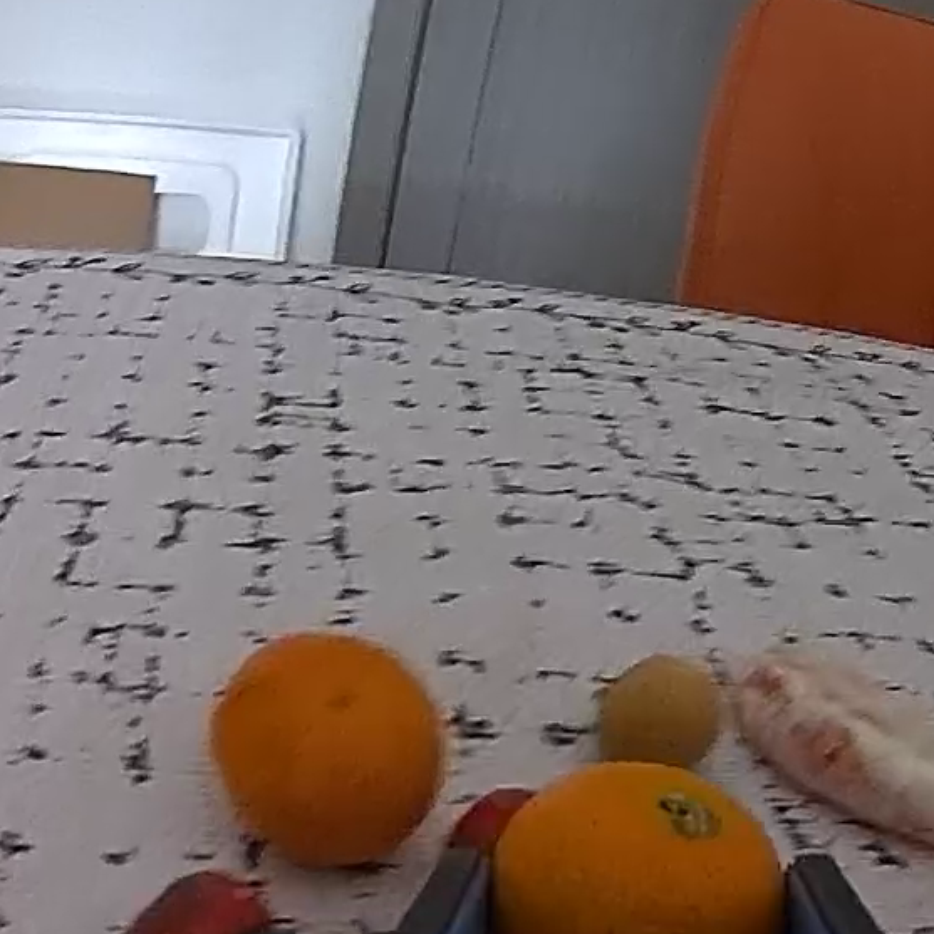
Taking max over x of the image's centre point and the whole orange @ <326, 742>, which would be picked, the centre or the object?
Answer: the centre
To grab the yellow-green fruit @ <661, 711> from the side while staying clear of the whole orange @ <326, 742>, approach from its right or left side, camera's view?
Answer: right
